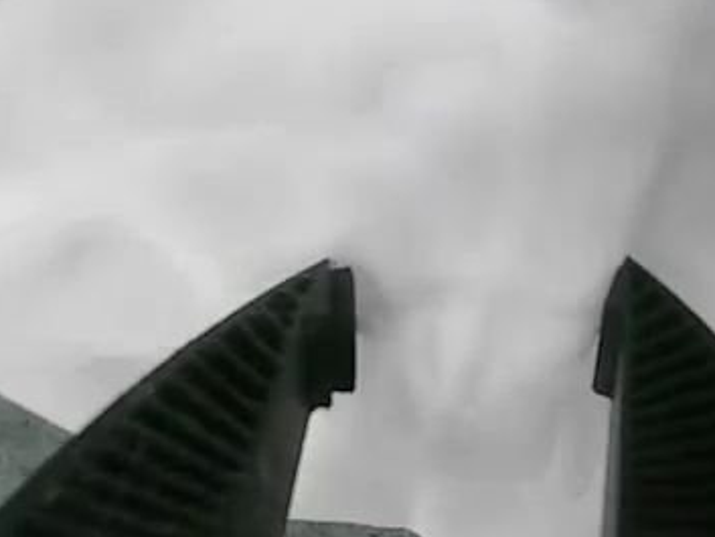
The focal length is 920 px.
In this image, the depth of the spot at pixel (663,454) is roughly 9 cm.
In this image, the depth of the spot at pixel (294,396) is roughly 11 cm.
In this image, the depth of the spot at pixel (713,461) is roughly 9 cm.
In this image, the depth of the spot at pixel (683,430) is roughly 10 cm.
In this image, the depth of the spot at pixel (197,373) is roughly 11 cm.
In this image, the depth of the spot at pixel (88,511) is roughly 9 cm.
